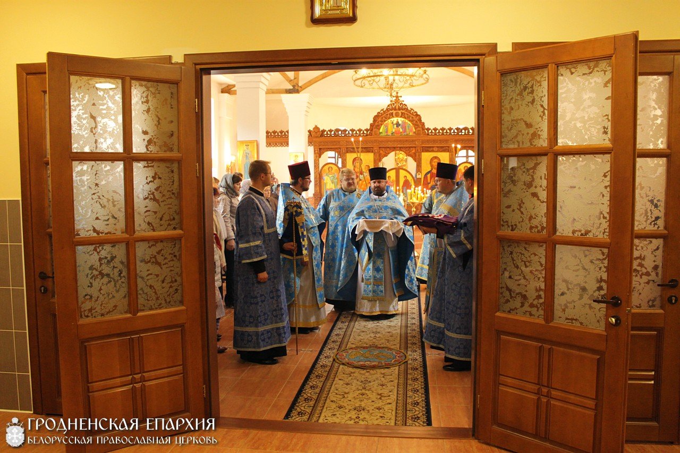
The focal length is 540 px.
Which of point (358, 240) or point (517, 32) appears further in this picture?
point (358, 240)

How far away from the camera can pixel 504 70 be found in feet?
9.91

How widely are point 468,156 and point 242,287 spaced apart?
453 inches

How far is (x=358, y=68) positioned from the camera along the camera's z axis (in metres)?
3.44

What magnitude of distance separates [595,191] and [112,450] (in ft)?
10.3

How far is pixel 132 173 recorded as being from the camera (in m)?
3.16

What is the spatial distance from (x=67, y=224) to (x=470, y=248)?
284 centimetres

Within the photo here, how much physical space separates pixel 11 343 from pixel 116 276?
130 centimetres

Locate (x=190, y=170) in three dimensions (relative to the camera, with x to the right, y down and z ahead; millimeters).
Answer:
(-923, -344, 3324)

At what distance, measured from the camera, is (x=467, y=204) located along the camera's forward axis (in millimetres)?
4398

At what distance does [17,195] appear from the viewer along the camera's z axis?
372 cm

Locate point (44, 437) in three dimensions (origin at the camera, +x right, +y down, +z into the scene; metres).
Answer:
(-1.92, 1.37, 3.50)

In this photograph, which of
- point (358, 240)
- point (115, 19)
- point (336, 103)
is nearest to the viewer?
point (115, 19)

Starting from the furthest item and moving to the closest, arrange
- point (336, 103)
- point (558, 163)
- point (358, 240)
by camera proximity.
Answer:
point (336, 103) > point (358, 240) > point (558, 163)

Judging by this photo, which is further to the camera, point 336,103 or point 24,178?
point 336,103

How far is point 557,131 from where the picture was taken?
2.88 metres

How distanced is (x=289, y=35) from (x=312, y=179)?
12.0 metres

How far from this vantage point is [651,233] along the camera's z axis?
3.21 m

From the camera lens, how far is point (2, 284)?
3.80 meters

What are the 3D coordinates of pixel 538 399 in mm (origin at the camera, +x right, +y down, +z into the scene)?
(1123, 977, 3049)

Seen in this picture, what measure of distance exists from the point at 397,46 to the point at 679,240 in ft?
6.68

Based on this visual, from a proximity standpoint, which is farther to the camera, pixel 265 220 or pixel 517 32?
pixel 265 220

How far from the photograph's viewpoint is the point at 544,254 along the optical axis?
2.98 meters
